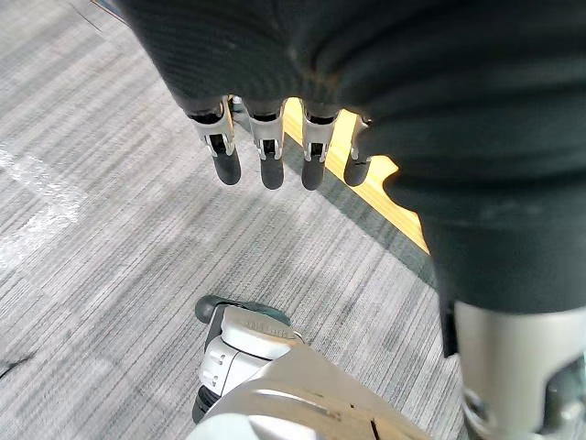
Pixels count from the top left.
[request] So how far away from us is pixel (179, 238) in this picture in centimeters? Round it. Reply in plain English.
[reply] Looks like 53 cm.
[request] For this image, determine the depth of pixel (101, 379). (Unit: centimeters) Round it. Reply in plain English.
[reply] Looks like 46 cm.
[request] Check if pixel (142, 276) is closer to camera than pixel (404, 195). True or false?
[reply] False.
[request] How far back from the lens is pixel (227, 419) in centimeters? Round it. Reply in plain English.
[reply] I'd estimate 13 cm.
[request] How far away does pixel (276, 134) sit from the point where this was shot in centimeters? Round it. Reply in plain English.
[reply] Pixel (276, 134) sits about 15 cm away.
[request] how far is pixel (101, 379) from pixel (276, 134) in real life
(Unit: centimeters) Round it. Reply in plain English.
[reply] About 54 cm.
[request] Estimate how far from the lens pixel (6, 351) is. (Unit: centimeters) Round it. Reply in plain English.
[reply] About 44 cm.
